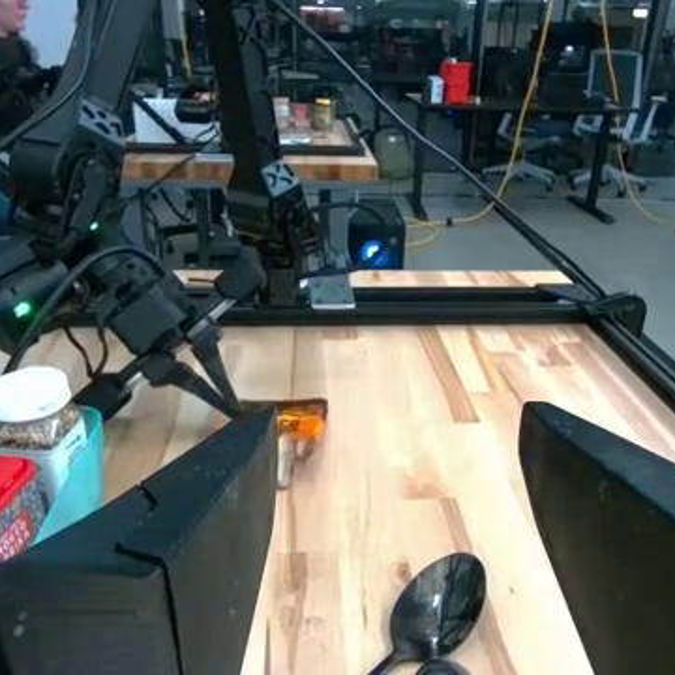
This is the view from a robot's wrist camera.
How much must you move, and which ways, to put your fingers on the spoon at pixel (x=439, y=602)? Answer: Right by 3.7 centimetres, then down by 20.6 centimetres, then forward by 17.5 centimetres.
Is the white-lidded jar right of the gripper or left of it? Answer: Left.
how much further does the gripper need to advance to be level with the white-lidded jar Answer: 22.1 centimetres.
